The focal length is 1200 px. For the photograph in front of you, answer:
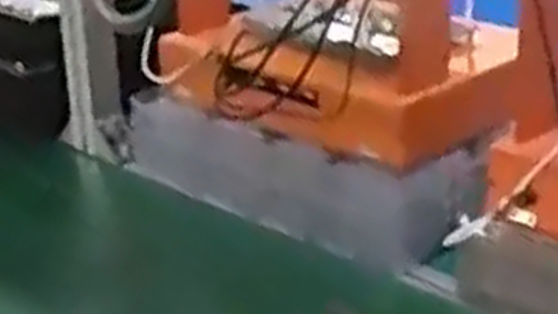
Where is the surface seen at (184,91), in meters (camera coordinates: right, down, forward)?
(-0.101, -0.069, 1.282)

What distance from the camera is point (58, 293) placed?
1.467 meters

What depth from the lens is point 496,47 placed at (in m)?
1.201

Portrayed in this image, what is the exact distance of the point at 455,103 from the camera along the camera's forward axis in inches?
39.96

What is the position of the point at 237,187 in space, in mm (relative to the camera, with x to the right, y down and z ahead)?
(-42, 31, 1206)

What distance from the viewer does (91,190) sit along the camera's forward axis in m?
1.458

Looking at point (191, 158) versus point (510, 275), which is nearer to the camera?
point (510, 275)

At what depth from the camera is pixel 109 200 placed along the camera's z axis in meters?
1.448

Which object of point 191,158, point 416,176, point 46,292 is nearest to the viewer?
point 416,176

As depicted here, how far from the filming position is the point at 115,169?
1408mm

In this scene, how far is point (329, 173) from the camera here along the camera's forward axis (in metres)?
1.118

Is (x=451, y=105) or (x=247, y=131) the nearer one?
(x=451, y=105)

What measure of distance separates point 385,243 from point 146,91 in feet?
1.174

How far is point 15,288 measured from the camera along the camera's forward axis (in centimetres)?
145.6

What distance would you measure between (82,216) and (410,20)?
570 mm

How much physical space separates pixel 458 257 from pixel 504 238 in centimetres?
5.6

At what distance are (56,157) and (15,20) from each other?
174mm

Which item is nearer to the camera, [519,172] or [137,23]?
[519,172]

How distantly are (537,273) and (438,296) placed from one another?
0.391 ft

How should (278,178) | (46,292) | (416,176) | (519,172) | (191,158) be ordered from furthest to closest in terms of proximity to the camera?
1. (46,292)
2. (191,158)
3. (278,178)
4. (416,176)
5. (519,172)

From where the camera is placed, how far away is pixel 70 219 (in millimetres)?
1467

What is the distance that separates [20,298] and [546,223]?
751mm

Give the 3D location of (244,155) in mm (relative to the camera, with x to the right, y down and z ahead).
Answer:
(-34, -1, 1211)
